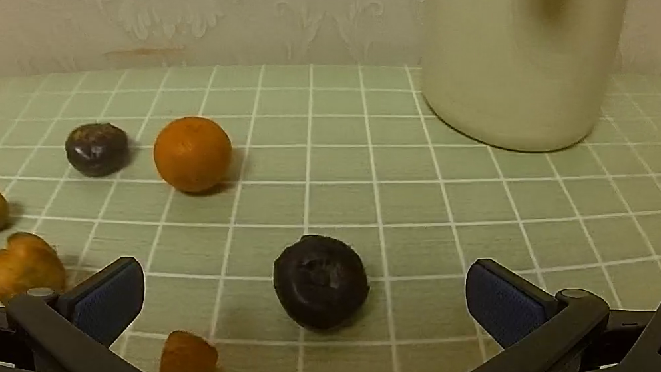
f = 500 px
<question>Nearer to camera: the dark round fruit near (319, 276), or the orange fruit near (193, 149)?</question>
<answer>the dark round fruit</answer>
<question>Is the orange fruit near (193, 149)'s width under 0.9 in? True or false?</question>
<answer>false</answer>
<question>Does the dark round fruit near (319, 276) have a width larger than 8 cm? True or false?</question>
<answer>false</answer>
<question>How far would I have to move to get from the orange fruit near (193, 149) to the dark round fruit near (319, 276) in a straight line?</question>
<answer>approx. 103 mm</answer>
